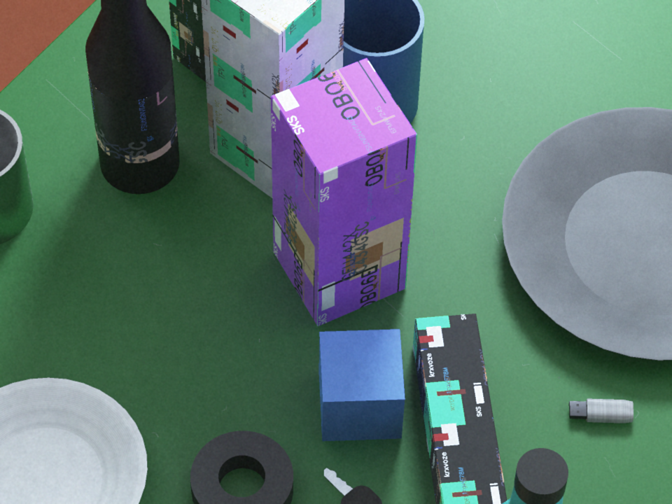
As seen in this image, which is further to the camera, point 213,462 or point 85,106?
point 85,106

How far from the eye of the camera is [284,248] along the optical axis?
1.605 metres

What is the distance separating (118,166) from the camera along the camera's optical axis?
1.642 metres

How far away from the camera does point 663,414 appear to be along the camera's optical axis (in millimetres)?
1570

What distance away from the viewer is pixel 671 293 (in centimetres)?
162.0

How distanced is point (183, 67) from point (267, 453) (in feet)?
1.168

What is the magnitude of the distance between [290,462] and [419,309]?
0.164m

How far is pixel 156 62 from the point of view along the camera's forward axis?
5.096ft

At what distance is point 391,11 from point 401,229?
203 mm

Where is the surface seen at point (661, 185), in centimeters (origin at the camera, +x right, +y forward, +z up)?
(24.4, 167.3, 5.0)

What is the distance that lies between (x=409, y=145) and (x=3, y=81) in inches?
46.13

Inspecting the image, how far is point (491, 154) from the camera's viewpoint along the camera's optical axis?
5.550ft

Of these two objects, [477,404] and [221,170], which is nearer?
[477,404]

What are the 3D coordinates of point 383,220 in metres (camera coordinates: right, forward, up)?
(0.032, 1.532, 0.021)

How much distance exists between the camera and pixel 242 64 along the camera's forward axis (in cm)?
155.8

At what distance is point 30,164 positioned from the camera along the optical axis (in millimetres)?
1680

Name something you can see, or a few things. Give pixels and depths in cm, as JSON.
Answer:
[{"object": "USB stick", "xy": [602, 410], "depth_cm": 155.9}, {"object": "box", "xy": [341, 190], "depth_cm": 147.5}]
